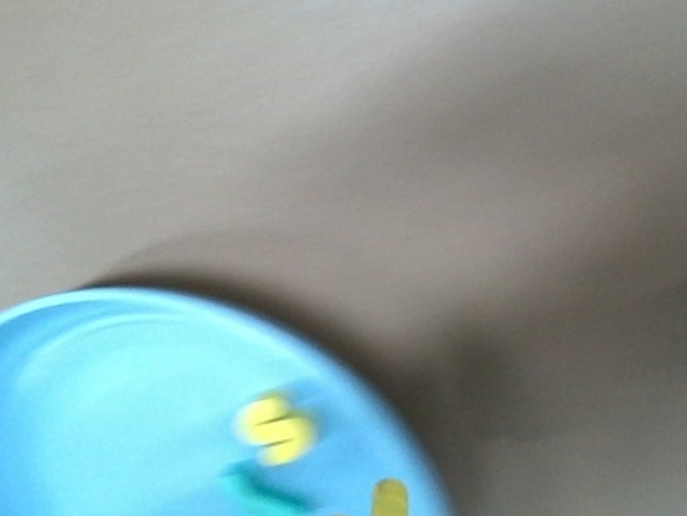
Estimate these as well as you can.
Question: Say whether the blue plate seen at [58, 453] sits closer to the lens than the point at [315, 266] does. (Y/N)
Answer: N

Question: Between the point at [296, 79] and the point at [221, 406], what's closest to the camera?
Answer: the point at [296, 79]

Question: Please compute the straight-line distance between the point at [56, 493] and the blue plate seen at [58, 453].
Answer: 0.8 inches

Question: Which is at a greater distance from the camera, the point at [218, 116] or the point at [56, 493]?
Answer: the point at [56, 493]

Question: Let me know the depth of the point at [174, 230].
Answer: 8.6 inches

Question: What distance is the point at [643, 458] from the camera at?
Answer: 8.1 inches

